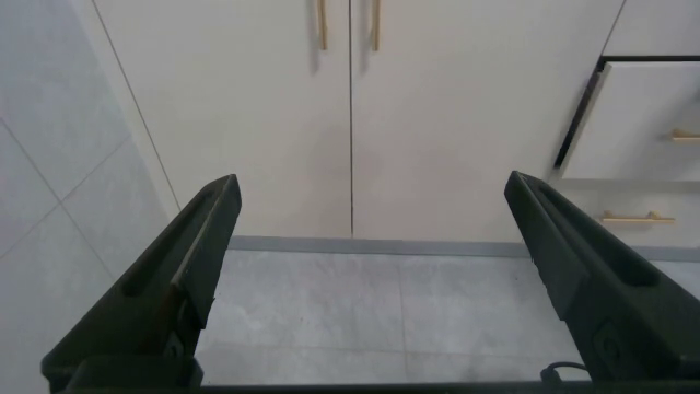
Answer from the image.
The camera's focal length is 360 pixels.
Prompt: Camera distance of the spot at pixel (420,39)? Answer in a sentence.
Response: The range from the camera to the spot at pixel (420,39) is 23.3 in.

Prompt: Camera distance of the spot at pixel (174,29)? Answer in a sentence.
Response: The range from the camera to the spot at pixel (174,29) is 23.4 in.

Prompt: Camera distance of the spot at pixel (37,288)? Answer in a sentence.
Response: The range from the camera to the spot at pixel (37,288) is 20.8 in.

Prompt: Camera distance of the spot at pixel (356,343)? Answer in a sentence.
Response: The range from the camera to the spot at pixel (356,343) is 32.7 in.

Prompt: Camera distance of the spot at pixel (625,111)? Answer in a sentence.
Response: The range from the camera to the spot at pixel (625,111) is 26.1 in.

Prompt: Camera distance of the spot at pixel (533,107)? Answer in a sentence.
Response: The range from the camera to the spot at pixel (533,107) is 26.1 in.

